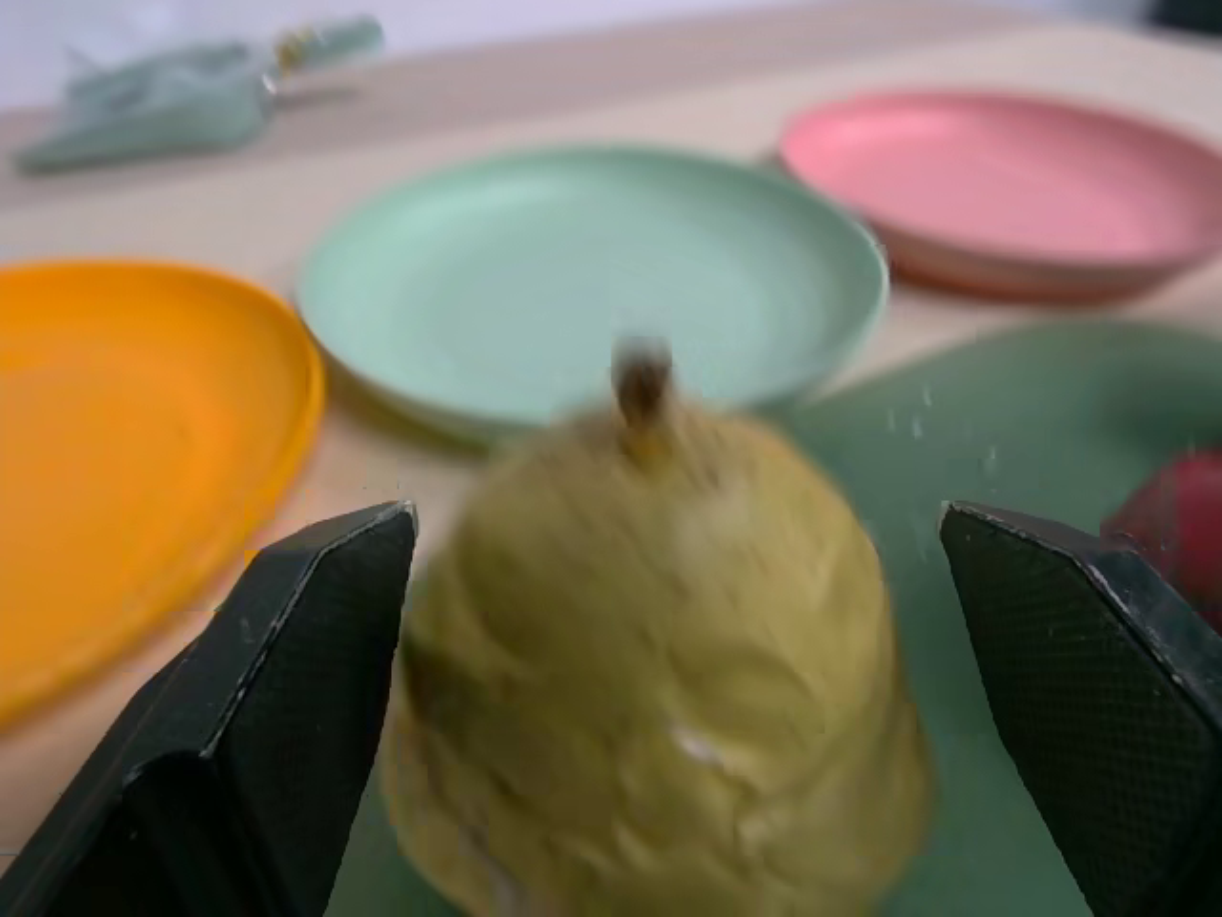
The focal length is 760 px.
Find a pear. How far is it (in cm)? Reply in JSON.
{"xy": [650, 650], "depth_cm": 7.1}
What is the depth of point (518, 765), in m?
0.077
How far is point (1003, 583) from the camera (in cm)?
8.4
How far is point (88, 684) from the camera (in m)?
0.153
